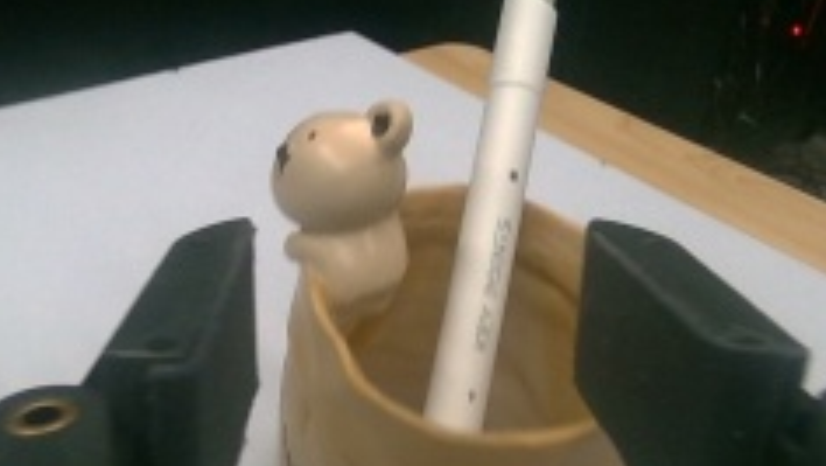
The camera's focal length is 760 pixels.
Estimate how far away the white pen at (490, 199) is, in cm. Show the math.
True size ≈ 1.2 cm
Edge pixels: (469, 195), (524, 206)
Apparent size = √((524 − 469)² + (206 − 195)²) = 56 px
Depth = focal length × true size / apparent size = 760 × 1.2 / 56 = 16.3 cm
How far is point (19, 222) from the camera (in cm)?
29.5
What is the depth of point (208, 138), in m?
0.363
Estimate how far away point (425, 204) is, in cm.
17.5
